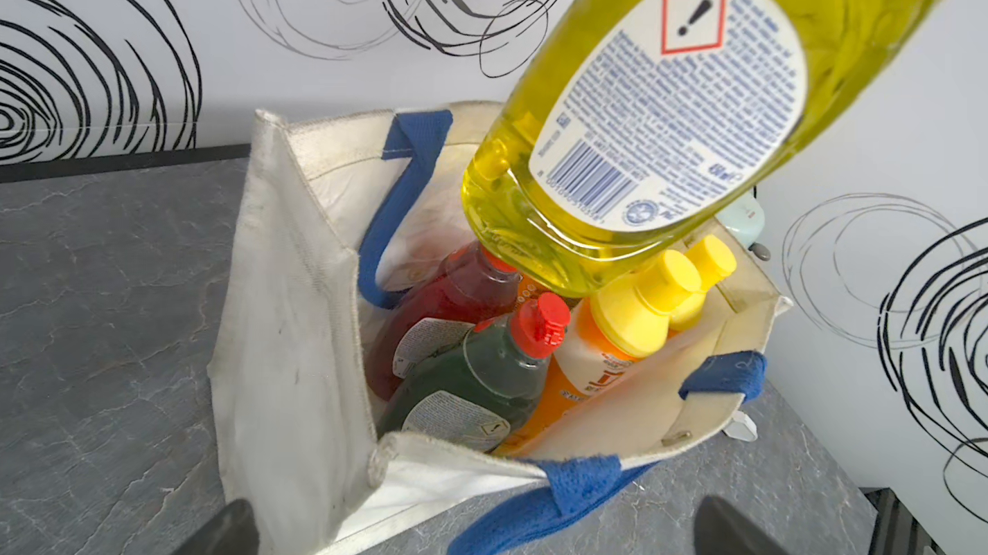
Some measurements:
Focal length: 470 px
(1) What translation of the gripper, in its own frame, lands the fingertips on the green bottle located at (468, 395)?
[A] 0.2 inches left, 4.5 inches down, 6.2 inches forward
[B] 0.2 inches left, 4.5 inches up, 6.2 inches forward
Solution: A
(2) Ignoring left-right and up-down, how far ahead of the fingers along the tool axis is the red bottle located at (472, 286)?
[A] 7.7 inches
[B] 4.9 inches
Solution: A
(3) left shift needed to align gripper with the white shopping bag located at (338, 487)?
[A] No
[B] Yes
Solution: B
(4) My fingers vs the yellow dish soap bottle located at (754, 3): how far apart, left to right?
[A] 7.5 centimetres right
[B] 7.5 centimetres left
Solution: A
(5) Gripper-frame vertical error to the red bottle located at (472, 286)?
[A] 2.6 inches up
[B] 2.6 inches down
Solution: B
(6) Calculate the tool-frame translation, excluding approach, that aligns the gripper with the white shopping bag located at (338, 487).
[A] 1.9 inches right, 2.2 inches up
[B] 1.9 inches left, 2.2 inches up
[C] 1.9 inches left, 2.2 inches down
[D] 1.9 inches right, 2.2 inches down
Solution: C
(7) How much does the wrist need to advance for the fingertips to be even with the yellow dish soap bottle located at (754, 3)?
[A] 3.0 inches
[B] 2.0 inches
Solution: A
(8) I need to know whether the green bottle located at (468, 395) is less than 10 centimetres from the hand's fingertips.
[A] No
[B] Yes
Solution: A
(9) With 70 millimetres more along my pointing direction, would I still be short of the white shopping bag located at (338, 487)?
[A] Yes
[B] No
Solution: B
